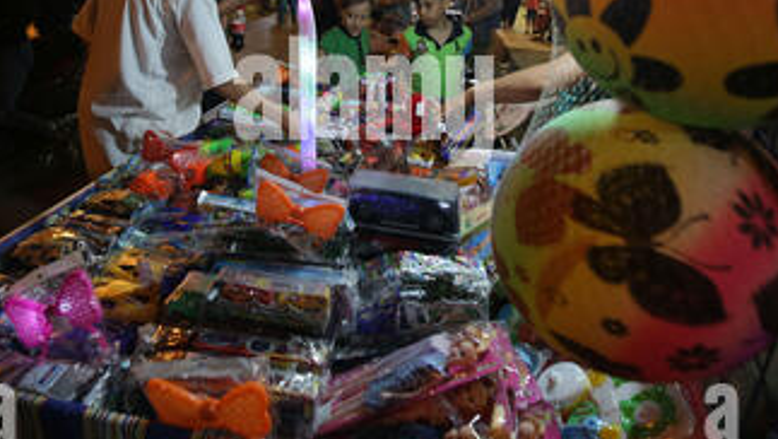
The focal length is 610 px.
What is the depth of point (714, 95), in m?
0.487
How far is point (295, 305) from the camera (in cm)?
77.2
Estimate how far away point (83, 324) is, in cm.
74.1
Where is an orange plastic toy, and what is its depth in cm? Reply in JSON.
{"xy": [213, 411], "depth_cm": 61.2}
